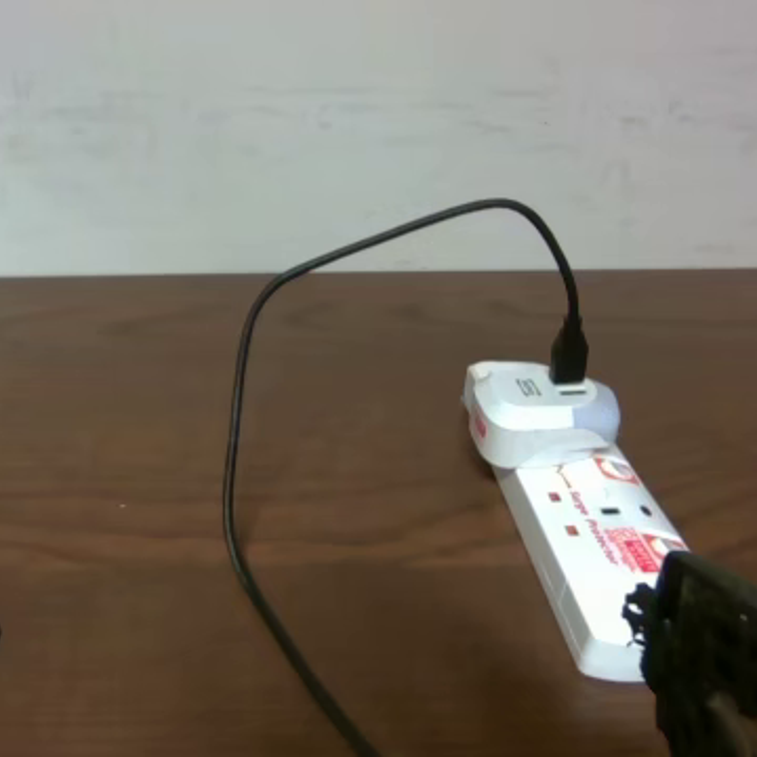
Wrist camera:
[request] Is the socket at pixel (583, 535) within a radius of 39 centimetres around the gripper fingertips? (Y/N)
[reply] Y
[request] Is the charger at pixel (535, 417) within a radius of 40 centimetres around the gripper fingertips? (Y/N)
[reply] Y
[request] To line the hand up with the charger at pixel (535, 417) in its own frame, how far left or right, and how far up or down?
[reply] 11.9 centimetres to the right, 8.8 centimetres down
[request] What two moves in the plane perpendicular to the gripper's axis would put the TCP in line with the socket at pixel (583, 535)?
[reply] 12.7 centimetres to the right, 11.7 centimetres down
